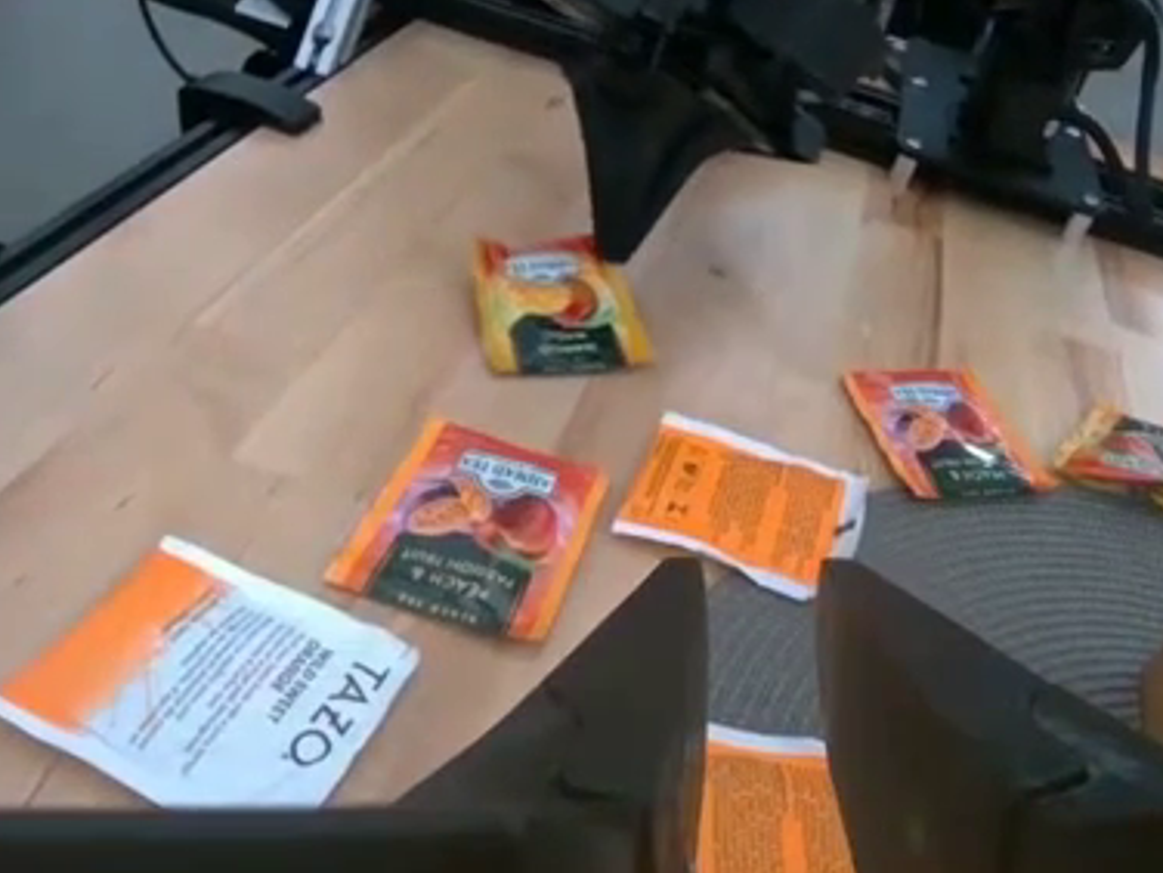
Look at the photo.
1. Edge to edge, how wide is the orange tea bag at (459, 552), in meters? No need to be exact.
about 0.06 meters
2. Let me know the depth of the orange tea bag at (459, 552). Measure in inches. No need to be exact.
about 12 inches
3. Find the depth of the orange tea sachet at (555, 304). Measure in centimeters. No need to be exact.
about 40 centimeters
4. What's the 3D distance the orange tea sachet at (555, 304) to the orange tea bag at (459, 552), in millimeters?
about 133 millimeters
